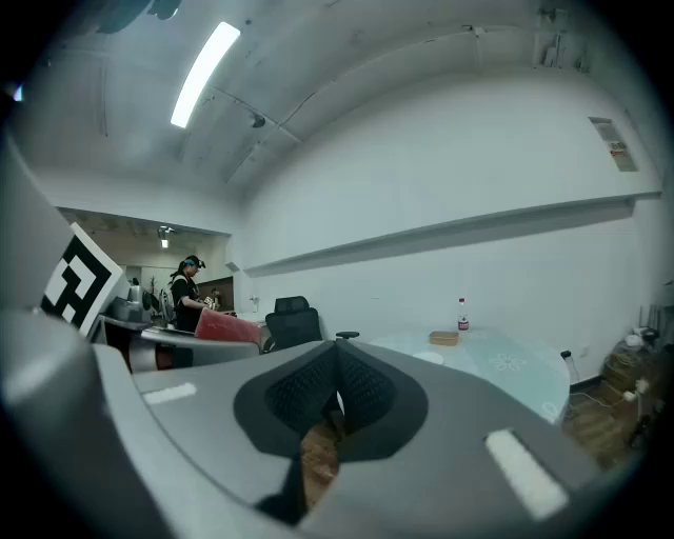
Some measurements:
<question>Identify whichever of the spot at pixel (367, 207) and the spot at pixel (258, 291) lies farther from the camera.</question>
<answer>The spot at pixel (258, 291)</answer>
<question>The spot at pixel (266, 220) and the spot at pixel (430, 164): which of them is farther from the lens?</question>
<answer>The spot at pixel (266, 220)</answer>
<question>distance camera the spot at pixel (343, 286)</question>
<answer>About 164 cm</answer>
